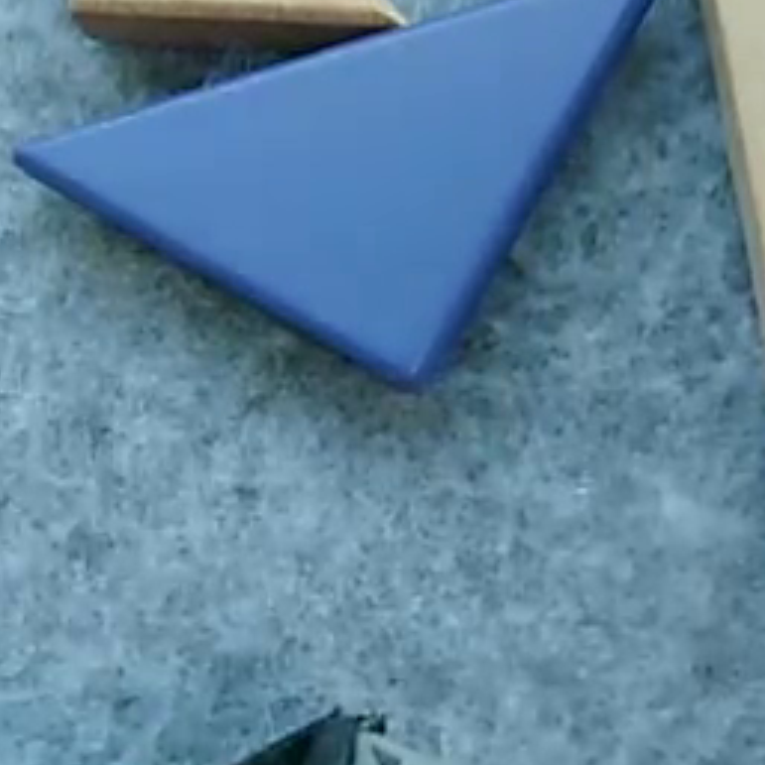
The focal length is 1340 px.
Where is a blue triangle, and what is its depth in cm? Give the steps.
Location: (355, 186)
Opposite edges: (332, 48), (435, 374)
Apparent size = sqrt((435 - 332)^2 + (374 - 48)^2) = 342 px
Actual size: about 3.3 cm
Depth = focal length * actual size / apparent size = 1340 * 3.3 / 342 = 12.9 cm
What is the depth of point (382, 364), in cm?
12.7
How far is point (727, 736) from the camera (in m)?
0.129
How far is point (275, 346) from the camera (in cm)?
13.7
